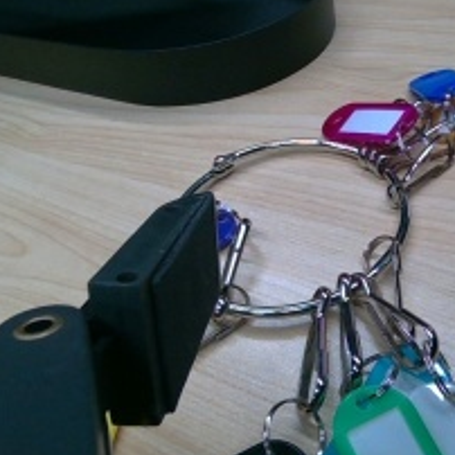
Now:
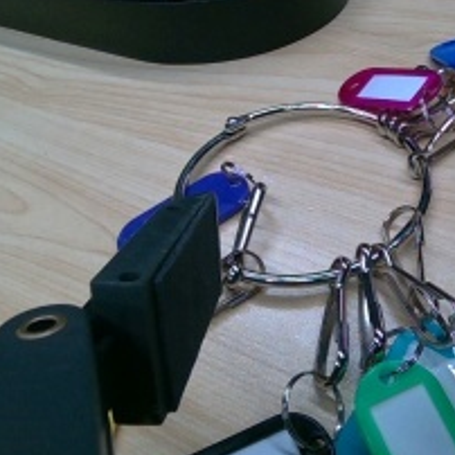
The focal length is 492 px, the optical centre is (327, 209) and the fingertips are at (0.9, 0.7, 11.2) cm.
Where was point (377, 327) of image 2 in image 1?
[354, 355]
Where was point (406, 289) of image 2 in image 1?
[384, 316]
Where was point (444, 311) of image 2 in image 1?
[419, 337]
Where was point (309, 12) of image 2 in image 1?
[296, 50]
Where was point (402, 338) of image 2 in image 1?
[380, 364]
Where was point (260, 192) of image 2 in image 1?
[245, 228]
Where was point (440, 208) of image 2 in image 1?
[418, 236]
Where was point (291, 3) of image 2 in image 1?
[279, 42]
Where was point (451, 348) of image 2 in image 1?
[427, 372]
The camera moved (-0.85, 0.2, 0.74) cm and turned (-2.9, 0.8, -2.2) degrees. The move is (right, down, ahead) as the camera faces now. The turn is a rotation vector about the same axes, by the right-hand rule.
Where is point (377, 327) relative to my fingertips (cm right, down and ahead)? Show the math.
In image 1: (354, 355)
Lens distortion: small
Without the rotation = (354, 355) rotated by (2.9, -0.8, 2.2) degrees = (342, 329)
Parallax in x = 342 - 377 = -35 px
Pixels from centre = 342 - 327 = 15 px
Depth = (focal length * move right - pixels from centre * move ahead) / parallax = (492 * (-0.85) - 15 * 0.74) / (-35) = (-418.2 - 11.1) / (-35) = -429.3 / (-35) = 12.3 cm
Right of the camera = (x - centre x) * depth / focal length = (377 - 327) * 12.3 / 492 = 1.2 cm
Down from the camera = (y - centre y) * depth / focal length = (327 - 209) * 12.3 / 492 = 3.0 cm
Offset = (right, down, depth) - fingertips = (1.2, 3.0, 12.3) - (0.9, 0.7, 11.2) = (0.3, 2.3, 1.1) cm
Would closing now pinch that exact spot? no
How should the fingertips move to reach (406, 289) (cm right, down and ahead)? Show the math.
In image 1: (384, 316)
Lens distortion: small
Without the rotation = (384, 316) rotated by (2.9, -0.8, 2.2) degrees = (373, 292)
Parallax in x = 373 - 406 = -33 px
Pixels from centre = 373 - 327 = 46 px
Depth = (focal length * move right - pixels from centre * move ahead) / parallax = (492 * (-0.85) - 46 * 0.74) / (-33) = (-418.2 - 34.04) / (-33) = -452.24 / (-33) = 13.7 cm
Right of the camera = (x - centre x) * depth / focal length = (406 - 327) * 13.7 / 492 = 2.2 cm
Down from the camera = (y - centre y) * depth / focal length = (289 - 209) * 13.7 / 492 = 2.2 cm
Offset = (right, down, depth) - fingertips = (2.2, 2.2, 13.7) - (0.9, 0.7, 11.2) = (1.3, 1.5, 2.5) cm
Would closing now pinch that exact spot? no
